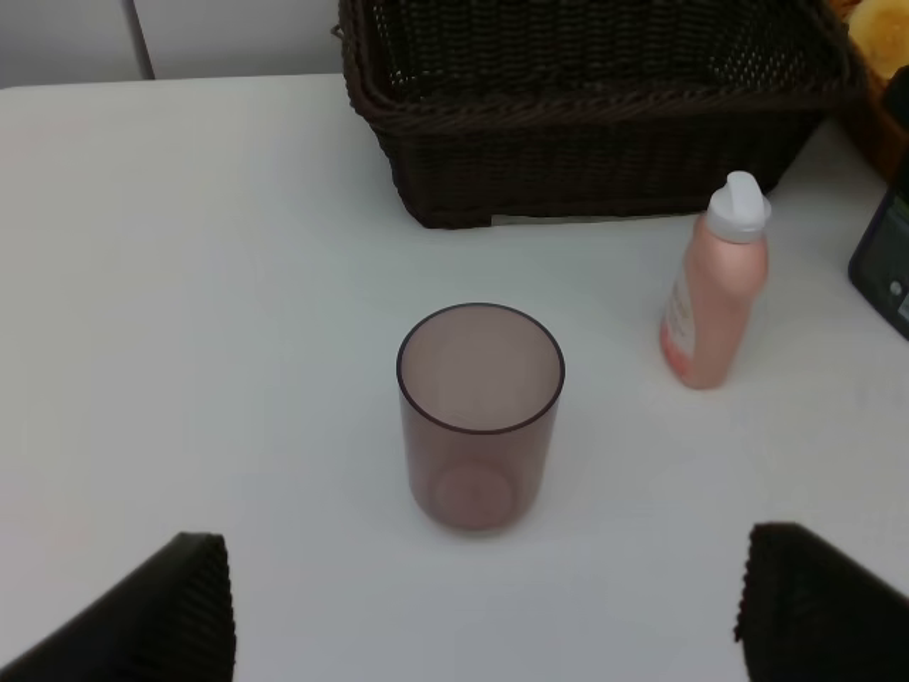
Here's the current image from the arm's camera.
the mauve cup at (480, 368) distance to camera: 39.9 cm
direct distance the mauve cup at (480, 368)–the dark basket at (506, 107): 15.5 cm
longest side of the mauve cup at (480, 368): 10.5 cm
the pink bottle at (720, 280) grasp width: 4.0 cm
